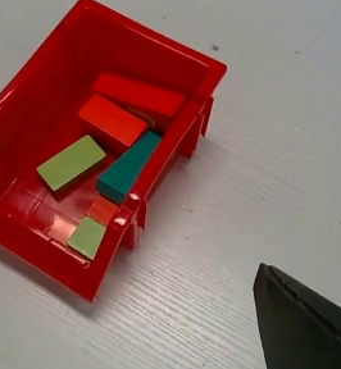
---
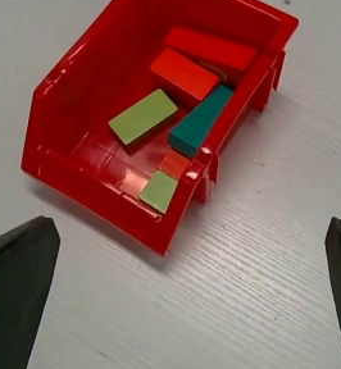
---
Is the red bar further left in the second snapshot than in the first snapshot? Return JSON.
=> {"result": "no"}
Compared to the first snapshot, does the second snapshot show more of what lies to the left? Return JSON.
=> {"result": "yes"}
